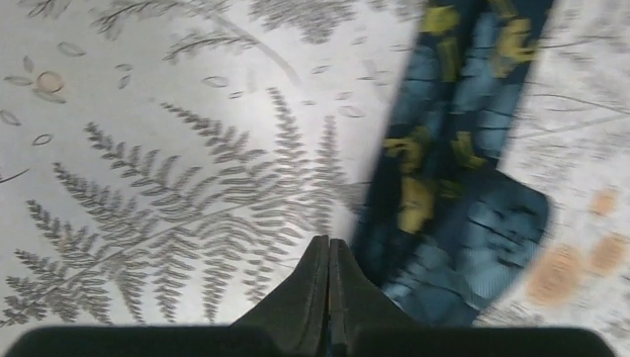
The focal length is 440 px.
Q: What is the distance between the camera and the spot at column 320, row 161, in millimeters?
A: 198
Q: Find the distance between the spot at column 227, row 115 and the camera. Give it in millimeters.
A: 183
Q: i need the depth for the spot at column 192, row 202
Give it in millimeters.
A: 188
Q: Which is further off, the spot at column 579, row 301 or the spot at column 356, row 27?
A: spot at column 579, row 301
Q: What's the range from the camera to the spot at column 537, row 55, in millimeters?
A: 194
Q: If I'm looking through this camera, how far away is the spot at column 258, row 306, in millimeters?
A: 89
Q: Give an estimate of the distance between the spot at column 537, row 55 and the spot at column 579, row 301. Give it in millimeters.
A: 169
